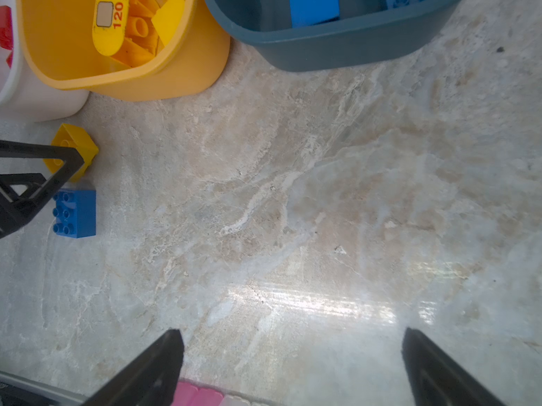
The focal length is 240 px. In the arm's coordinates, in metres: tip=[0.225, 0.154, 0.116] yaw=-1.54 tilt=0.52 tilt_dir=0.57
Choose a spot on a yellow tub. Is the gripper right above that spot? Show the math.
Yellow tub: pixel (67, 63)
Where the gripper would land: (327, 271)
Gap right in the image: about -0.219 m
Gap up in the image: about 0.168 m
Image right, in the arm's axes = (cos(yaw), sin(yaw)) = (cos(-1.54), sin(-1.54)) = (0.031, -1.000)
Image up, in the arm's axes = (-sin(yaw), cos(yaw)) = (1.000, 0.031)
Move = gap right * image right + gap up * image up = -0.219 * (0.031, -1.000) + 0.168 * (1.000, 0.031) = (0.161, 0.224) m
New position = tip + move = (0.225, 0.154) + (0.161, 0.224) = (0.386, 0.378) m
Length of the move = sqrt(0.161^2 + 0.224^2) = 0.276 m
Lined up (within 0.02 m)? 0.276 >= 0.02, so no
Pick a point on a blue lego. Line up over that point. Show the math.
Blue lego: pixel (74, 211)
Where the gripper would land: (327, 271)
Gap right in the image: about -0.260 m
Gap up in the image: about 0.046 m
Image right, in the arm's axes = (cos(yaw), sin(yaw)) = (cos(-1.54), sin(-1.54)) = (0.031, -1.000)
Image up, in the arm's axes = (-sin(yaw), cos(yaw)) = (1.000, 0.031)
Move = gap right * image right + gap up * image up = -0.260 * (0.031, -1.000) + 0.046 * (1.000, 0.031) = (0.038, 0.261) m
New position = tip + move = (0.225, 0.154) + (0.038, 0.261) = (0.263, 0.415) m
Length of the move = sqrt(0.038^2 + 0.261^2) = 0.264 m
Lined up before moving (within 0.02 m)? 0.264 >= 0.02, so no
